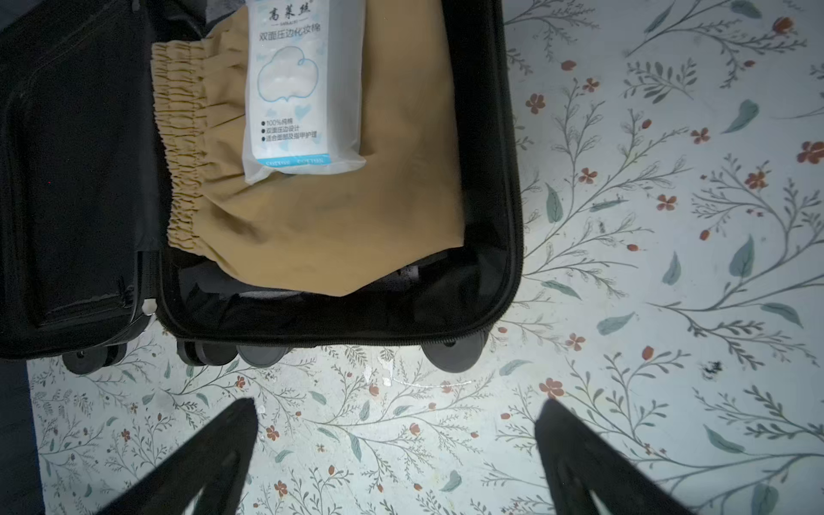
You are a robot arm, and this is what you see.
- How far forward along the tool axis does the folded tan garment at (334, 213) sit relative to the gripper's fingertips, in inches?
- 5.6 in
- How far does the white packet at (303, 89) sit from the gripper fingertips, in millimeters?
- 203 mm
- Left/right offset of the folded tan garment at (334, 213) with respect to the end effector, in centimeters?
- 4.5 cm to the left
